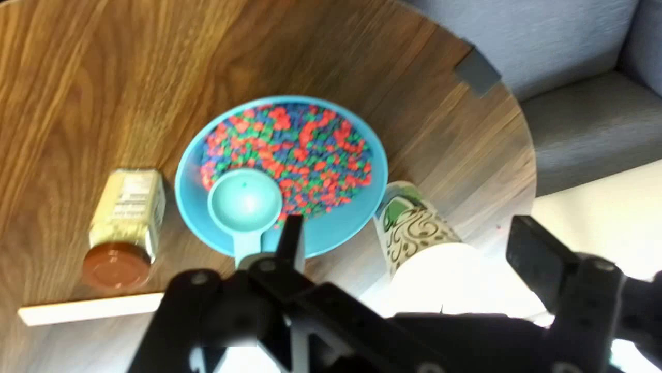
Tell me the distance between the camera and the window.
no window in view

I'd like the distance from the camera to the blue spoon.
33.2 centimeters

am i right that point [313, 346] is further from camera than point [119, 81]
no

As seen in the photo, which lies farther from the camera: point [155, 240] or the blue bowl?
the blue bowl

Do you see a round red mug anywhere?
no

Is point [232, 235] nearer the camera than point [486, 189], or is it the reverse?
point [232, 235]

